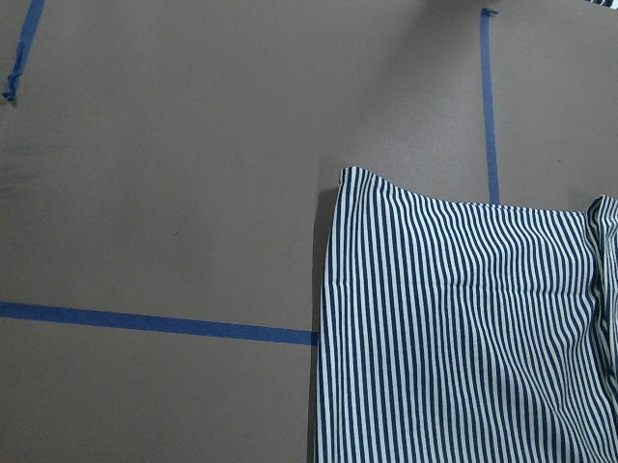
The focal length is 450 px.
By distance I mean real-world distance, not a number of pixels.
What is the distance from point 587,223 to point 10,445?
0.477 meters

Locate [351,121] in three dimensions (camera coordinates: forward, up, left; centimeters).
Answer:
(39.2, 9.9, -3.7)

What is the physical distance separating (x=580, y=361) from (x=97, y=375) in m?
0.369

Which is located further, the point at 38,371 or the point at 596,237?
the point at 596,237

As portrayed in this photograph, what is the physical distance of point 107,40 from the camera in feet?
1.180

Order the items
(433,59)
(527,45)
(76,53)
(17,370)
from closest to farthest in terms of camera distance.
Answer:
1. (17,370)
2. (76,53)
3. (433,59)
4. (527,45)

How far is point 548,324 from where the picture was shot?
372mm

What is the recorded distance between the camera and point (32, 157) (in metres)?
0.320

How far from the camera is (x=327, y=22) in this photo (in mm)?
415

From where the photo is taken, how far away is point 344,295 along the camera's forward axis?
1.120 feet

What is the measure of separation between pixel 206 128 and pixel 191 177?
0.043m

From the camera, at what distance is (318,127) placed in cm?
38.2

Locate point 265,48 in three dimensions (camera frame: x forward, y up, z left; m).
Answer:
(0.391, 0.162, 0.039)

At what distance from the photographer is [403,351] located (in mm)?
337

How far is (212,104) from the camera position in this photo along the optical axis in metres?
0.365

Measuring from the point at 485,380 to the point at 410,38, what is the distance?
1.041ft

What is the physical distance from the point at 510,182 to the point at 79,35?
1.269 feet

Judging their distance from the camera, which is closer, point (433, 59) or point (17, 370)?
point (17, 370)

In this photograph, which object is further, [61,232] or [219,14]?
[219,14]

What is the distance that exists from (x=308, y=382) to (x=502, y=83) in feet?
1.122

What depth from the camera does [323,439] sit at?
30.6cm

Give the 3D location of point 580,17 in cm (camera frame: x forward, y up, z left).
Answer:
(49.6, 24.1, -30.2)

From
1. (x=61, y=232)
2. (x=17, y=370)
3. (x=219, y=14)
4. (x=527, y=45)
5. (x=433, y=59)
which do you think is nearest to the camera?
(x=17, y=370)
